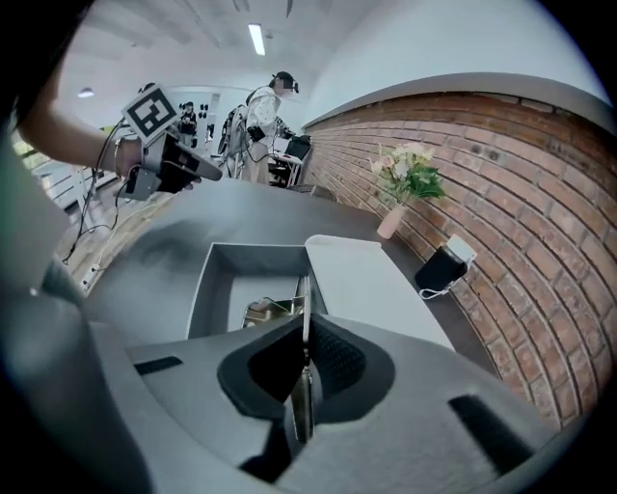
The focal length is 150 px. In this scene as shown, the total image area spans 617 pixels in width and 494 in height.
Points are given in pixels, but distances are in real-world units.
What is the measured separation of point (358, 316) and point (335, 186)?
1.30 m

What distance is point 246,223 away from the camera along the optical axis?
0.31 meters

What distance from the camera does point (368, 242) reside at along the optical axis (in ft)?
0.74

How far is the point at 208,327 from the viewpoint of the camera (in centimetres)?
12.6

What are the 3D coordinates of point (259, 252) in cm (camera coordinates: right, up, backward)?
(-6.7, -1.2, -18.6)

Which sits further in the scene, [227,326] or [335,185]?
[335,185]

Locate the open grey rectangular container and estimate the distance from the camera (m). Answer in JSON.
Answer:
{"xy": [206, 281], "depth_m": 0.135}

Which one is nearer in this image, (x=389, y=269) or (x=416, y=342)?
(x=416, y=342)

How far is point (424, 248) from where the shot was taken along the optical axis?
46.8 centimetres

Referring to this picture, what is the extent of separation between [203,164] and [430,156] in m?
0.53

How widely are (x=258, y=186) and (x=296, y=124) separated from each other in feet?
11.77

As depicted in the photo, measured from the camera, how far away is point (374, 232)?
509mm

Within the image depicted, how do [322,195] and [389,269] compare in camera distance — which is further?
[322,195]

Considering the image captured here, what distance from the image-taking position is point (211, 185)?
421 mm

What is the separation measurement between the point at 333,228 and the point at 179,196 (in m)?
0.45

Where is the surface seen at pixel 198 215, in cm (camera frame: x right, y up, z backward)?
(-25.5, 6.3, -28.0)

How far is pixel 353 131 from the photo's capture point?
3.500 ft

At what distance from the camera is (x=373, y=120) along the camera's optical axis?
2.658 ft
